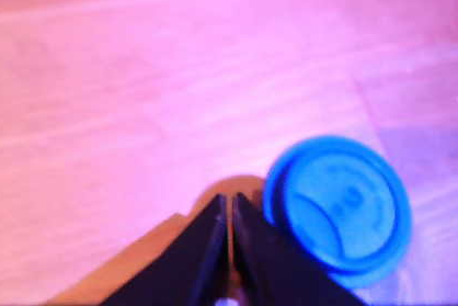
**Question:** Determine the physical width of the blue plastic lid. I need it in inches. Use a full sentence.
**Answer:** The width across the blue plastic lid works out to 1.5 inches.

